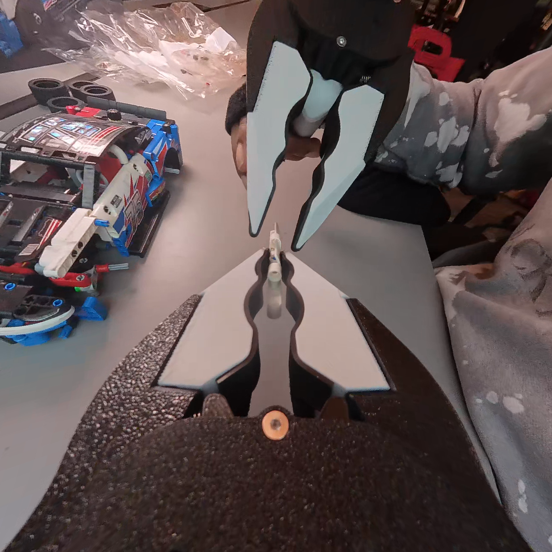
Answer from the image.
<question>Which is closer to where the photo was taken from, the spot at (156, 213) or the spot at (155, 31)?</question>
<answer>the spot at (156, 213)</answer>
<question>Give the depth of the spot at (354, 267) relative to the camera.</question>
<answer>255 mm</answer>
<question>Tell me which of the spot at (158, 419) and the spot at (337, 272) is more distant from the lens.</question>
<answer>the spot at (337, 272)</answer>
<question>From where this photo was taken, how far away is the spot at (236, 176)?</question>
<answer>319 mm</answer>
<question>Need depth of the spot at (355, 548) from the camera.</question>
<answer>37 mm</answer>
